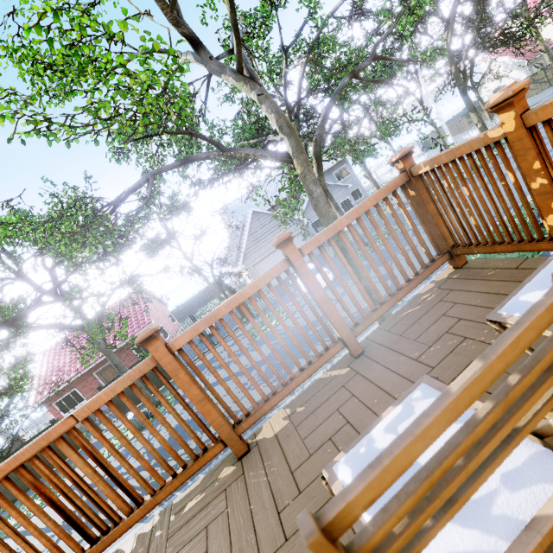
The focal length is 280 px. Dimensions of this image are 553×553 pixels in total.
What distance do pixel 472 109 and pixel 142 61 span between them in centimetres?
2574

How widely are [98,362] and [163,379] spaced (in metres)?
25.9

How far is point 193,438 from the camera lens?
1.87 m

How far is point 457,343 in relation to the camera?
1.67 metres

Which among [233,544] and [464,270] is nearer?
[233,544]

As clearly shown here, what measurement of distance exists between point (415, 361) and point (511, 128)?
140 cm

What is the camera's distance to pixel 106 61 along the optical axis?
4367 millimetres

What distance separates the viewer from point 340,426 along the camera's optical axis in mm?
1647

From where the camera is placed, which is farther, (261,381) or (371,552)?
(261,381)

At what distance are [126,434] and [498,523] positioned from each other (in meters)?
19.1

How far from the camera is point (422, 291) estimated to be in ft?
7.86

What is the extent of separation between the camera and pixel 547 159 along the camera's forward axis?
4.79 ft

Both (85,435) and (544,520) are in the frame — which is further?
(85,435)

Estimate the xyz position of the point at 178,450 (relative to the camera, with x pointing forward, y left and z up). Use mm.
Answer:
(10734, 3807, -6759)

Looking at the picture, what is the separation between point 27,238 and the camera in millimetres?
9258

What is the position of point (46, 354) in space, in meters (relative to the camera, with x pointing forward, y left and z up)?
(25.33, 21.09, -7.16)

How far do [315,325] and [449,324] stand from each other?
11533 millimetres

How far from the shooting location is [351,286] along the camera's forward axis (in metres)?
14.8

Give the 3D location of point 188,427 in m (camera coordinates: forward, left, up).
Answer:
(1.86, 0.59, -1.01)

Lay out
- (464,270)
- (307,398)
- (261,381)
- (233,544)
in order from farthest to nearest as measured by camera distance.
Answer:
1. (261,381)
2. (464,270)
3. (307,398)
4. (233,544)

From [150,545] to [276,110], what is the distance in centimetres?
783

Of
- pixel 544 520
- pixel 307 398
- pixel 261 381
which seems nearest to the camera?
pixel 544 520

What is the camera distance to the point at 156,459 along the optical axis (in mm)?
1812
